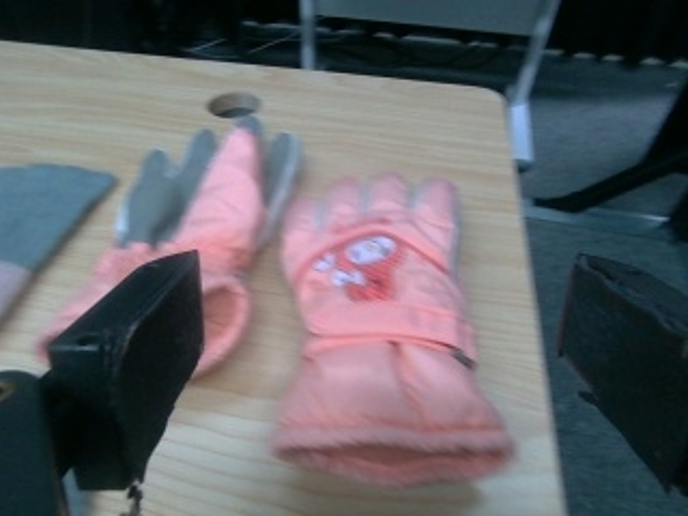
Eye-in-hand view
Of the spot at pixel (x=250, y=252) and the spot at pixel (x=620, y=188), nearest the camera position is the spot at pixel (x=250, y=252).
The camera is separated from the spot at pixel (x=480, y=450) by 17 cm.
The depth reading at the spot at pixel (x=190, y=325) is 9 cm.
